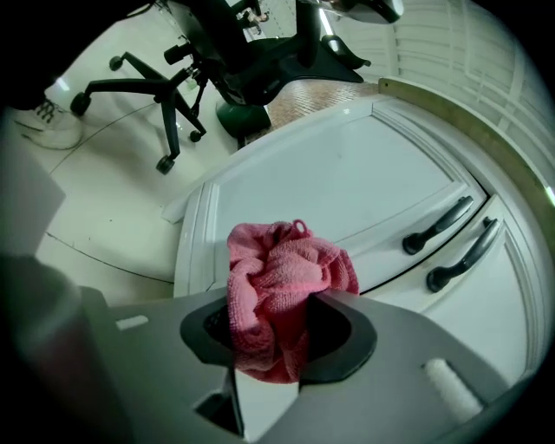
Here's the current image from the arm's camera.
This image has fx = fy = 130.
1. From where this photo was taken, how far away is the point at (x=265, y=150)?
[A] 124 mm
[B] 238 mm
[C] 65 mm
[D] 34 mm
B
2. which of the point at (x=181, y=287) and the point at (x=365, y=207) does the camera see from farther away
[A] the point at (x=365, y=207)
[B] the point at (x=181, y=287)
B
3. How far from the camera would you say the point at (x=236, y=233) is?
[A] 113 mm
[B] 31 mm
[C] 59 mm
A
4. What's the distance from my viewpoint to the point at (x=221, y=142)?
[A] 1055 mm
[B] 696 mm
A
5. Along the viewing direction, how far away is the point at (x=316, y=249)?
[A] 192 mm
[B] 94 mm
B
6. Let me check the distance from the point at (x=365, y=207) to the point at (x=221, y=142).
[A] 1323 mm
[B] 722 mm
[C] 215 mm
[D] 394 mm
A
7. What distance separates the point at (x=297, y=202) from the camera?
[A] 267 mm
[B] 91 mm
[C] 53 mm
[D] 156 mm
D
